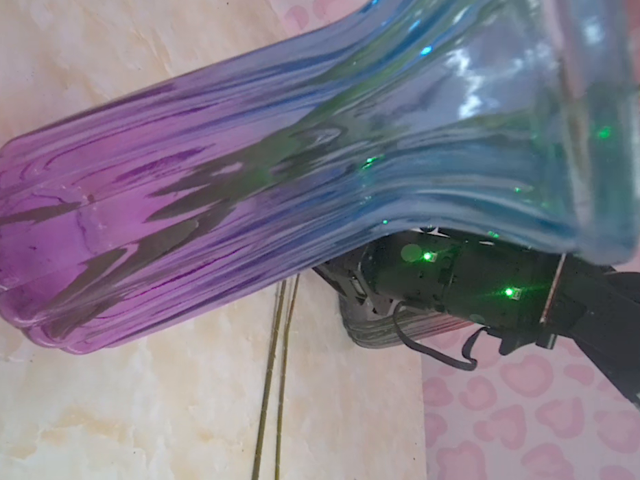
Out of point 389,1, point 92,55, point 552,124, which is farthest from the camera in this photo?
point 92,55

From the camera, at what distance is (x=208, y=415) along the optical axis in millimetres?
313

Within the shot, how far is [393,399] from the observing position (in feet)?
2.369

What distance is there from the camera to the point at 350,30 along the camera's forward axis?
0.137 meters

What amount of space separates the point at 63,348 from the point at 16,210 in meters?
0.067

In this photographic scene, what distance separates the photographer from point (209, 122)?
14.5cm

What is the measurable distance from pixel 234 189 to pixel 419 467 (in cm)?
75.7

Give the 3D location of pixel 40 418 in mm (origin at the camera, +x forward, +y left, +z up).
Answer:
(191, 134, -81)

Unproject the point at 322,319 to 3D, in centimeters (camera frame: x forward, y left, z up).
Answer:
(54.0, 0.2, -8.5)

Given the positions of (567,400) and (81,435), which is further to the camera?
(567,400)

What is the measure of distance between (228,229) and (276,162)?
0.025 m

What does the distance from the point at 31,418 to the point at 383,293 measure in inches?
11.78

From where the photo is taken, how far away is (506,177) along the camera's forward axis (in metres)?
0.115

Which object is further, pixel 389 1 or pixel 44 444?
pixel 44 444

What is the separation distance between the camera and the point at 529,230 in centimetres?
12.3

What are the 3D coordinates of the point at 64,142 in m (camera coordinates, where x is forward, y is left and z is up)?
(0.159, 0.096, 0.036)

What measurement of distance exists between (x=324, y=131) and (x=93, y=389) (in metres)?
0.184

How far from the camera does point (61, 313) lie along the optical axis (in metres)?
0.168

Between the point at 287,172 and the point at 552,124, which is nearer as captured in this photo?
the point at 552,124

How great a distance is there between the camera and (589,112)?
10.2cm

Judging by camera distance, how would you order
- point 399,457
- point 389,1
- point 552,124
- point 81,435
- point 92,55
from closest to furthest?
point 552,124
point 389,1
point 81,435
point 92,55
point 399,457

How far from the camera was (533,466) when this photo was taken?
83.1 centimetres
